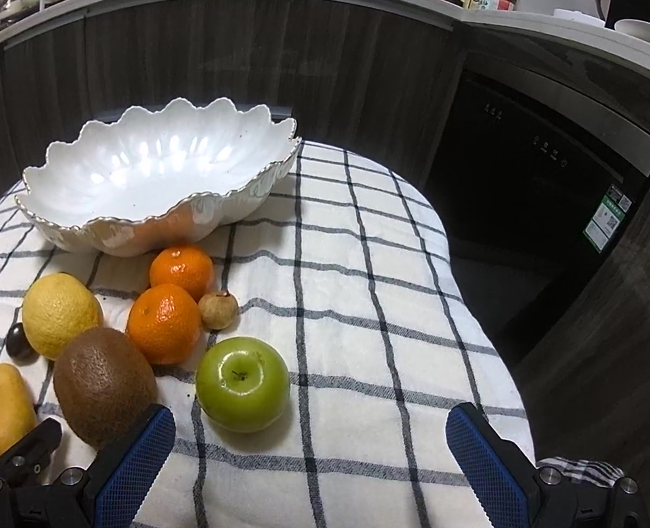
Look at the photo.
**How far away does the surface at (86, 402) sit from the point where this was shot in centimetres? Just the number.**
10.8

**How far off is the surface at (478, 515) from the surface at (357, 373) in centimetres? Just the number.**
12.0

**which one closer to camera, the surface at (95, 249) or the surface at (495, 126)?**
surface at (95, 249)

**Nearer to camera: the surface at (339, 339), or the surface at (478, 515)?**
surface at (478, 515)

**how far apart the surface at (339, 339) and the surface at (209, 407)
Answer in centimetres. Just the number.**
10.3

**So how far is the surface at (95, 249) from the surface at (495, 126) in centimetres? Just the number.**
68.7

**Does the surface at (209, 407) lie farther from the camera than the surface at (357, 373)?**
no

